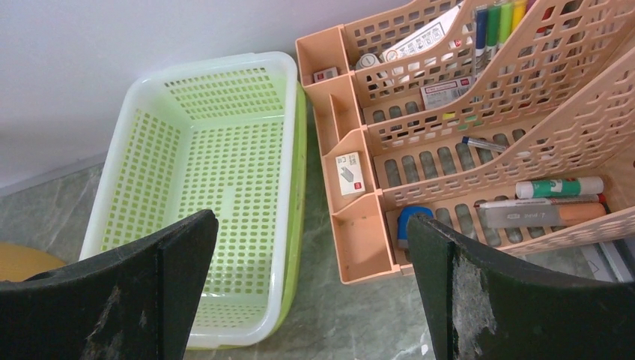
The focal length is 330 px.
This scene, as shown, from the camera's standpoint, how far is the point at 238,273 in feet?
1.450

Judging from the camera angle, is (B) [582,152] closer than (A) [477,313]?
No

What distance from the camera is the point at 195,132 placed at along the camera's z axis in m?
0.545

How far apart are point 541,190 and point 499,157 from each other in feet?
0.353

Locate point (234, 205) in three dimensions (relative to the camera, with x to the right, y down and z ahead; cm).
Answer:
(-13.1, 4.0, 47.9)

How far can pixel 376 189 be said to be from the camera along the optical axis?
0.350m

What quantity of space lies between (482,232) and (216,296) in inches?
13.92

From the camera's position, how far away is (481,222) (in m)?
0.393

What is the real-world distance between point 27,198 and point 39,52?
0.354 meters

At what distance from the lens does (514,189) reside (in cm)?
39.2

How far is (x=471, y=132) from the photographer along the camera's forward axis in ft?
1.403

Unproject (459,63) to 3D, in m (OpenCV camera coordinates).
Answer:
(0.176, -0.149, 0.418)

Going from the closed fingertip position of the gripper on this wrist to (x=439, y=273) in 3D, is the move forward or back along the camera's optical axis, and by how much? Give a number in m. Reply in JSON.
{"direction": "back", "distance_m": 0.042}

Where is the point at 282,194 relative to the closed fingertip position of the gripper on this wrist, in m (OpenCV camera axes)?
(-0.039, -0.001, 0.205)

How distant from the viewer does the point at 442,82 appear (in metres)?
0.447

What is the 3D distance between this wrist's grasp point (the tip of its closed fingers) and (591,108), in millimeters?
239

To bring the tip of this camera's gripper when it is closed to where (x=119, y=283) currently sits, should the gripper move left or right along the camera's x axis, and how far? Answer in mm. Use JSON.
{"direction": "left", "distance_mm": 45}

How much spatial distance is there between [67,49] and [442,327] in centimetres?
51.2

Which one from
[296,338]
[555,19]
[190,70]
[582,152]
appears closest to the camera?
[555,19]

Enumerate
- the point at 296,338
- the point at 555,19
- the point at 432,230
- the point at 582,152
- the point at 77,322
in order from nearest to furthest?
the point at 77,322, the point at 432,230, the point at 555,19, the point at 582,152, the point at 296,338

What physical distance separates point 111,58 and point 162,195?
19.8 cm

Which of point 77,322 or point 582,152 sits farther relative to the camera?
point 582,152

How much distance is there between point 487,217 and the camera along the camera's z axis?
382mm

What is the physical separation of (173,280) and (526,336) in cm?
10.0

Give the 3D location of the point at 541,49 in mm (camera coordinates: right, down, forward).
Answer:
(201, -119, 296)

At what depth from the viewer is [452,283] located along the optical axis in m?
0.097

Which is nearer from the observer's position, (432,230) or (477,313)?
(477,313)
